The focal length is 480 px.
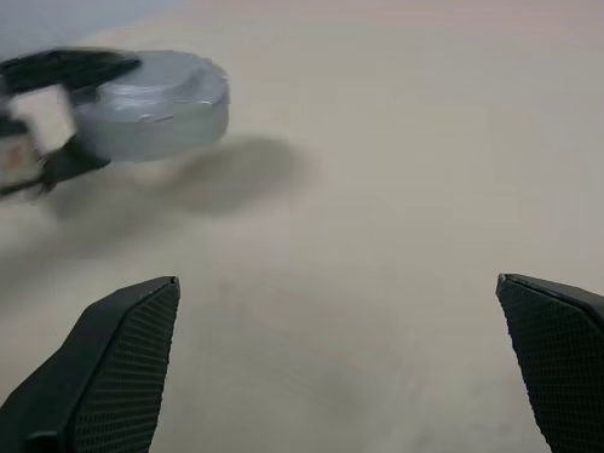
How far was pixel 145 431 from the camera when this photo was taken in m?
0.078

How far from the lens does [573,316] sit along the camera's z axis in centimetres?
7.8

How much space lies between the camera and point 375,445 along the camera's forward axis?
177 mm

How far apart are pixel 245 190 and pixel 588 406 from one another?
26.4cm

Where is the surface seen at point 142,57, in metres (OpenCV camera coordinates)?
(-0.095, -0.101, 0.282)

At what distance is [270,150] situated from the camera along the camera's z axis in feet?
1.155

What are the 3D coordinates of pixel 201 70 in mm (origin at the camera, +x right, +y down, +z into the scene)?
(-59, -91, 278)

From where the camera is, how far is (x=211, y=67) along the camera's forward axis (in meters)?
0.287

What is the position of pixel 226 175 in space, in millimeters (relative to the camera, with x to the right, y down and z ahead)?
(-53, -36, 333)

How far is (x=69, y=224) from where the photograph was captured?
30.5 cm

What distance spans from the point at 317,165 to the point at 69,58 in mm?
167

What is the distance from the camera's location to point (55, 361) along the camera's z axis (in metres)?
0.065

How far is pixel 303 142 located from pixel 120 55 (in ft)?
0.469

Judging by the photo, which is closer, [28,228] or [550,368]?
[550,368]

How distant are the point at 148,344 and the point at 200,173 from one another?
0.264 m

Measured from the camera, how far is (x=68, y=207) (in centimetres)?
31.7

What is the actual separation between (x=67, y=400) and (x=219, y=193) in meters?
0.265

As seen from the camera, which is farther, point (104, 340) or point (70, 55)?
point (70, 55)

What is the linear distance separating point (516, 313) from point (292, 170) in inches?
9.73

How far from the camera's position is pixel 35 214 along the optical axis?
1.032 ft
